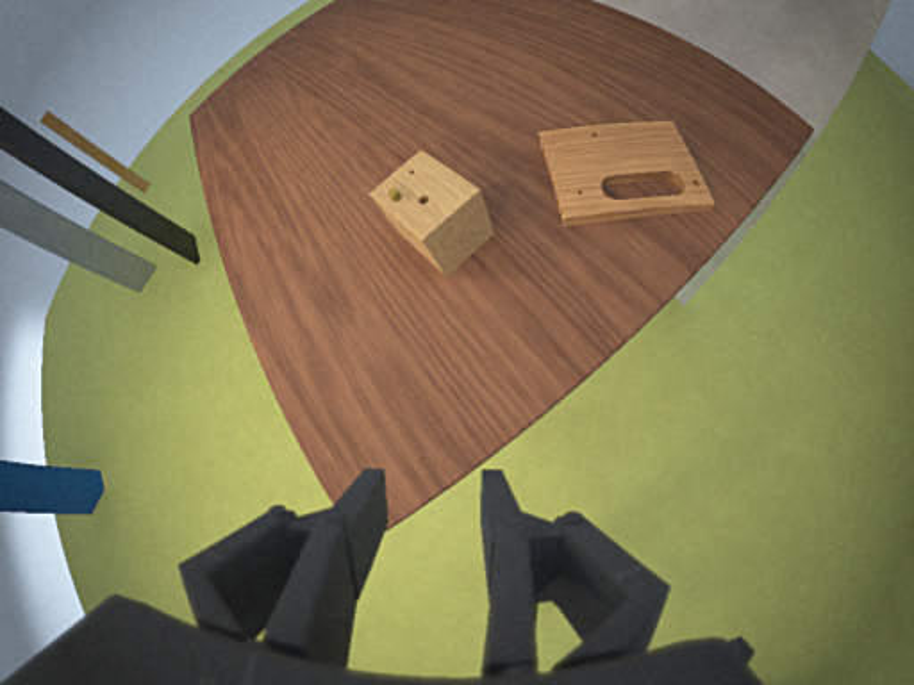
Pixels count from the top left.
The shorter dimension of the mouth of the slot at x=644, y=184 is 31 mm.
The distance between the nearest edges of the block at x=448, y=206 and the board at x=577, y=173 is 67 mm.
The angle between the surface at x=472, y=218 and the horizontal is 90°.
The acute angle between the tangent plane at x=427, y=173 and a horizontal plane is 0°.
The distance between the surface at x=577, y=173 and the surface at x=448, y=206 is 143 mm.
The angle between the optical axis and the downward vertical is 20°.
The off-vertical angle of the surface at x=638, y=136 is 90°.
